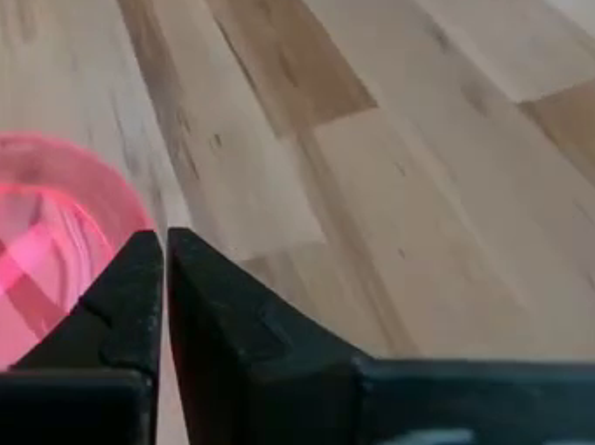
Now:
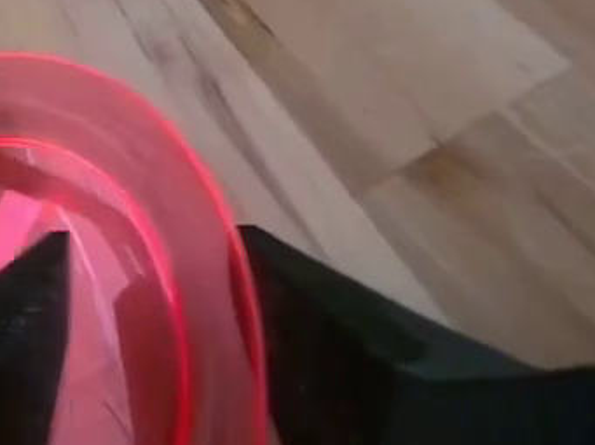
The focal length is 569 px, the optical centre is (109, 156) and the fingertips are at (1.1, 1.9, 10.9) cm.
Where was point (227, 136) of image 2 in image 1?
[157, 224]
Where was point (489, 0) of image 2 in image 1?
[305, 201]
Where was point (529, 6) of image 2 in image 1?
[320, 207]
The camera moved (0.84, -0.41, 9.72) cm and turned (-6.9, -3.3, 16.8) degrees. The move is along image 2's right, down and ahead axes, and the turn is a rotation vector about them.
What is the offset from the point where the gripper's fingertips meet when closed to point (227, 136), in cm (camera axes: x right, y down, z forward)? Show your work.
Match in image 1: (157, 224)
Lens distortion: small
Corrected for the turn = (157, 224) rotated by (6.9, 3.3, -16.8) degrees = (197, 135)
Shift in x = 197 - 227 = -30 px
Pixels from centre = 197 - 109 = 88 px
Depth = (focal length × move right - pixels from centre × move ahead) / shift = (569 × 0.84 - 88 × 9.72) / (-30) = (477.96 - 855.36) / (-30) = -377.4 / (-30) = 12.6 cm
Right of the camera = (x - centre x) × depth / focal length = (227 - 109) × 12.6 / 569 = 2.6 cm
Down from the camera = (y - centre y) × depth / focal length = (136 - 156) × 12.6 / 569 = -0.4 cm
Offset = (right, down, depth) - fingertips = (2.6, -0.4, 12.6) - (1.1, 1.9, 10.9) = (1.5, -2.3, 1.7) cm
Between the fingers? no
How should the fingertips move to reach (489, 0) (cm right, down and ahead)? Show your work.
Match in image 1: (305, 201)
Lens distortion: small
Corrected for the turn = (305, 201) rotated by (6.9, 3.3, -16.8) degrees = (338, 69)
Shift in x = 338 - 489 = -151 px
Pixels from centre = 338 - 109 = 229 px
Depth = (focal length × move right - pixels from centre × move ahead) / shift = (569 × 0.84 - 229 × 9.72) / (-151) = (477.96 - 2225.88) / (-151) = -1747.92 / (-151) = 11.6 cm
Right of the camera = (x - centre x) × depth / focal length = (489 - 109) × 11.6 / 569 = 7.7 cm
Down from the camera = (y - centre y) × depth / focal length = (0 - 156) × 11.6 / 569 = -3.2 cm
Offset = (right, down, depth) - fingertips = (7.7, -3.2, 11.6) - (1.1, 1.9, 10.9) = (6.6, -5.1, 0.7) cm
Between the fingers? no
